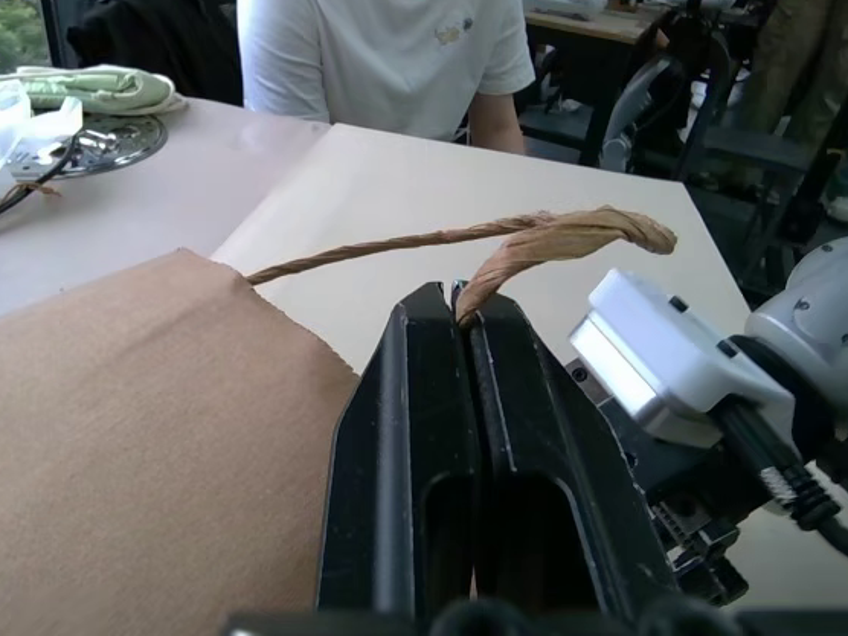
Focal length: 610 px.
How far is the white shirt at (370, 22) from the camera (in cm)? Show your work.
Real span: about 40.9 cm
Endpoints: (238, 22), (523, 22)
Span in the image = 523 - 238 = 285 px
Depth = focal length * real span / span in the image = 610 * 40.9 / 285 = 87.5 cm
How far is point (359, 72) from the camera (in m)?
0.833
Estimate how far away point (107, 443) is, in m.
0.103
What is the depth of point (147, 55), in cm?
81.0
